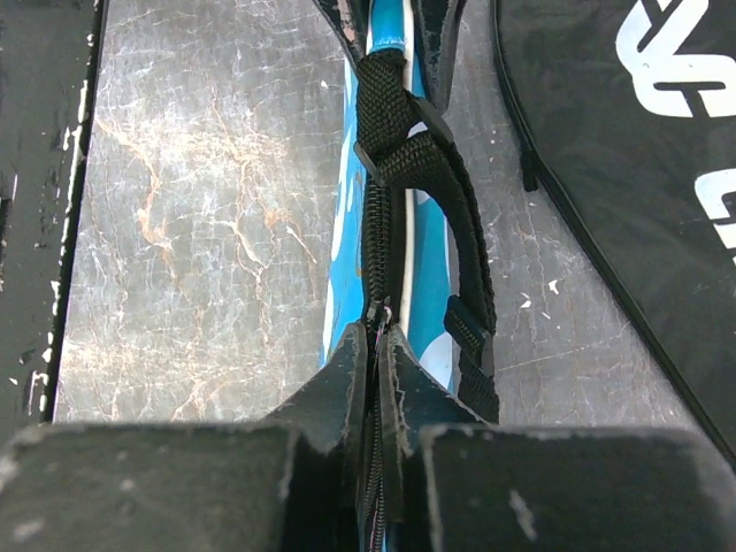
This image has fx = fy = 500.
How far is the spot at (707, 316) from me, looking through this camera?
~34.9 centimetres
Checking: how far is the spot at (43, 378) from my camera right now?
~35.4 centimetres
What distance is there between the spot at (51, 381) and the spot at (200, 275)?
~12.8 centimetres
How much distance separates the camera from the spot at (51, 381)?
~35.4 centimetres
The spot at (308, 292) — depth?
~36.2 centimetres
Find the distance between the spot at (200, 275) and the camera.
~35.9 centimetres
